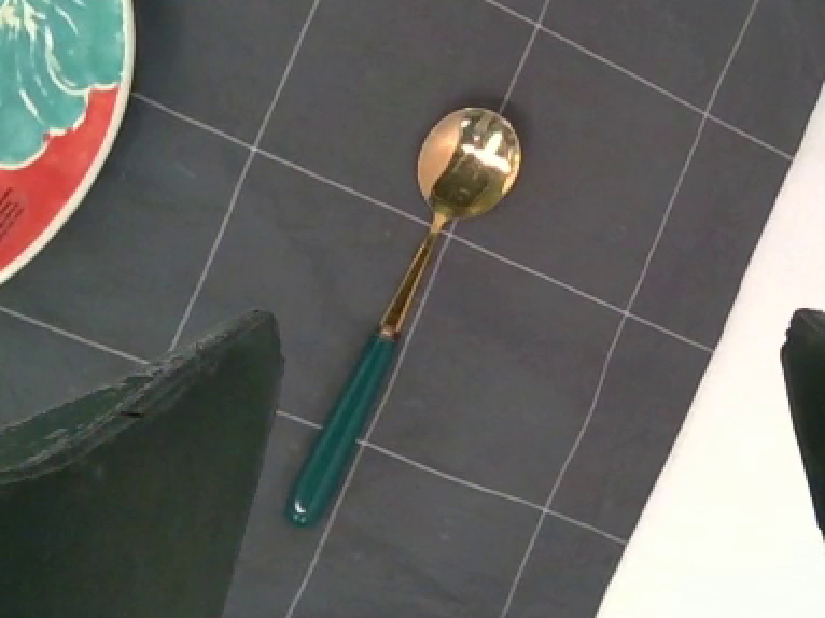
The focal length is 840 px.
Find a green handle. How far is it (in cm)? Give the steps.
Location: (330, 457)
Endpoints: (299, 524), (386, 337)
Size in the image = sqrt((386 - 299)^2 + (524 - 337)^2) = 206 px
True size: about 8.4 cm
Distance from the camera = focal length * true size / size in the image = 840 * 8.4 / 206 = 34.3 cm
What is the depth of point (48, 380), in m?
0.32
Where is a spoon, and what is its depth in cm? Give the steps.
Location: (470, 156)
Endpoints: (291, 518), (494, 112)
Size in the image = sqrt((494 - 291)^2 + (518 - 112)^2) = 454 px
True size: about 18.5 cm
Distance from the camera = focal length * true size / size in the image = 840 * 18.5 / 454 = 34.2 cm
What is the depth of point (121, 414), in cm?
9.6
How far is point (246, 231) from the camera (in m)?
0.34
